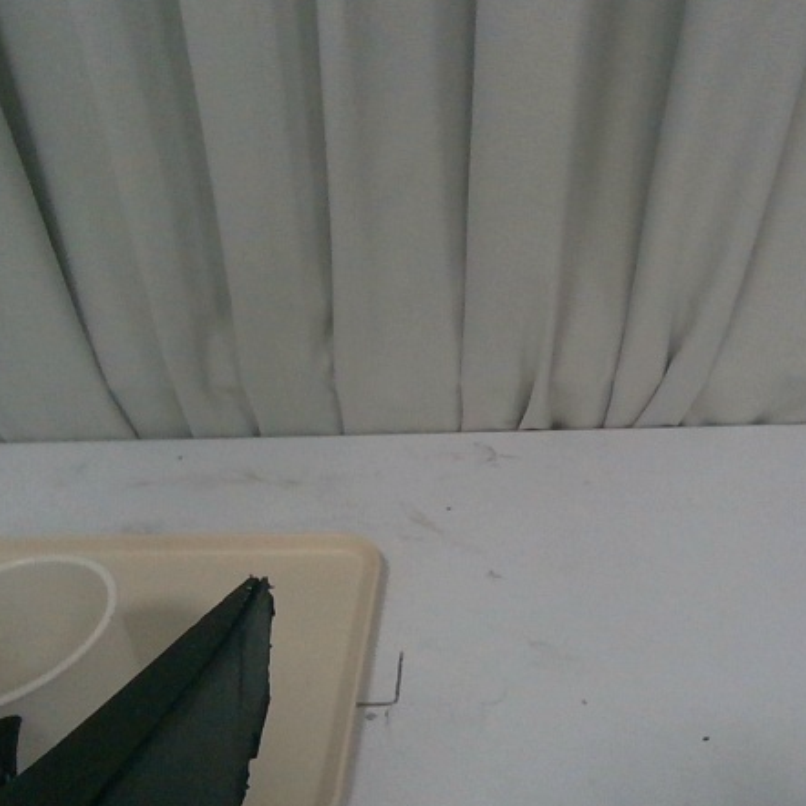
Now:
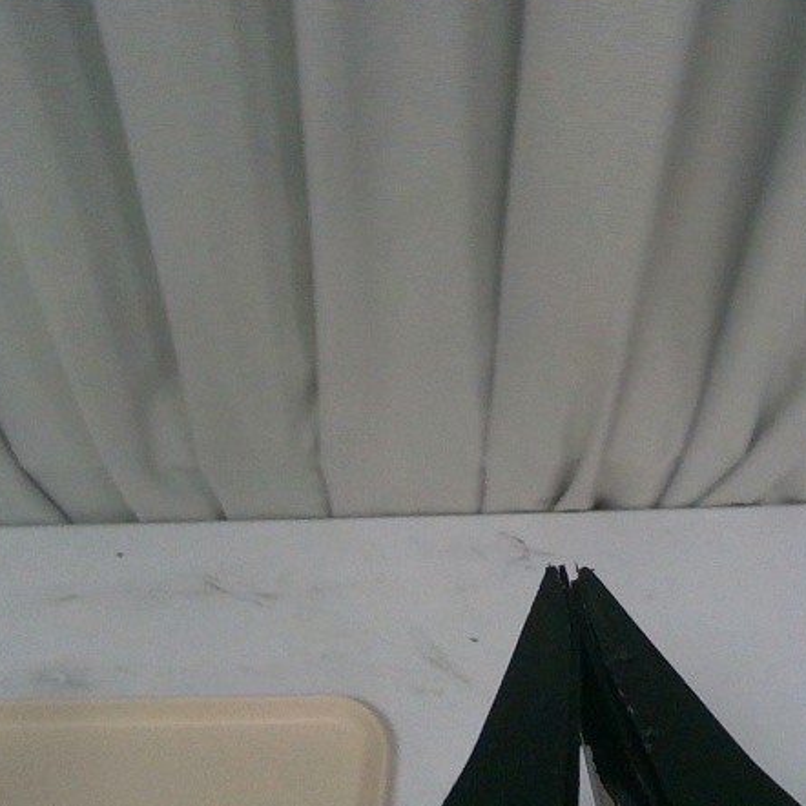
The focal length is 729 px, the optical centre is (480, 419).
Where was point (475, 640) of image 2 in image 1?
[449, 509]
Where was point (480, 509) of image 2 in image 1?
[460, 427]
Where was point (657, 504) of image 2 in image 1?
[601, 425]
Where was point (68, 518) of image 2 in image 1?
[137, 435]
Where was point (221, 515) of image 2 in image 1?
[257, 431]
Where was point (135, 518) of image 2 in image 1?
[190, 434]
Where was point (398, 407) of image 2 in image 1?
[393, 336]
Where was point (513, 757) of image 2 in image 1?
on the gripper
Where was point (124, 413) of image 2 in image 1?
[189, 339]
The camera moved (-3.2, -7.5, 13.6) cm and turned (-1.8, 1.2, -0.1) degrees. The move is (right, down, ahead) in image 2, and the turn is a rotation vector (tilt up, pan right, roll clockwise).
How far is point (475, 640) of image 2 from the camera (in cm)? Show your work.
Match in image 1: (449, 509)
Lens distortion: small
Without the rotation = (449, 509) rotated by (1.8, -1.2, 0.1) degrees = (434, 486)
Parallax in y = 486 - 640 = -154 px
Pixels from centre = 486 - 419 = 67 px
Depth = (focal length * move down - pixels from centre * move ahead) / parallax = (729 * (-7.5) - 67 * 13.6) / (-154) = (-5467.5 - 911.2) / (-154) = -6378.7 / (-154) = 41.4 cm
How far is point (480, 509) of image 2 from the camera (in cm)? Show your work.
Match in image 1: (460, 427)
Lens distortion: small
Without the rotation = (460, 427) rotated by (1.8, -1.2, 0.1) degrees = (445, 404)
Parallax in y = 404 - 509 = -105 px
Pixels from centre = 404 - 419 = -15 px
Depth = (focal length * move down - pixels from centre * move ahead) / parallax = (729 * (-7.5) - (-15) * 13.6) / (-105) = (-5467.5 - (-204)) / (-105) = -5263.5 / (-105) = 50.1 cm
